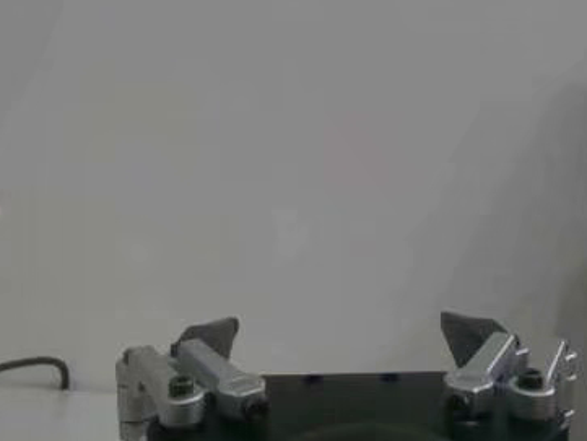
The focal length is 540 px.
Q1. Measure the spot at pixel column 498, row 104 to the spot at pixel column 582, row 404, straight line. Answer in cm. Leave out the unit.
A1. 38.2

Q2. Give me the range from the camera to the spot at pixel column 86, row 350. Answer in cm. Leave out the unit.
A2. 58.9

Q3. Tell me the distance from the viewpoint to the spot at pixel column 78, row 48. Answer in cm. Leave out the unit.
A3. 58.1

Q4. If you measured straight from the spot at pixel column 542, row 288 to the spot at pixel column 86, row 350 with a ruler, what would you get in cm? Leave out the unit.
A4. 53.2

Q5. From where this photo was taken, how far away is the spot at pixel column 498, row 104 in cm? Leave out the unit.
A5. 63.9

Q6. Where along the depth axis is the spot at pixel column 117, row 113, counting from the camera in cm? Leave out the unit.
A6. 58.7

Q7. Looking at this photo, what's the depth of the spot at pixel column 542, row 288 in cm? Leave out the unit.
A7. 64.1

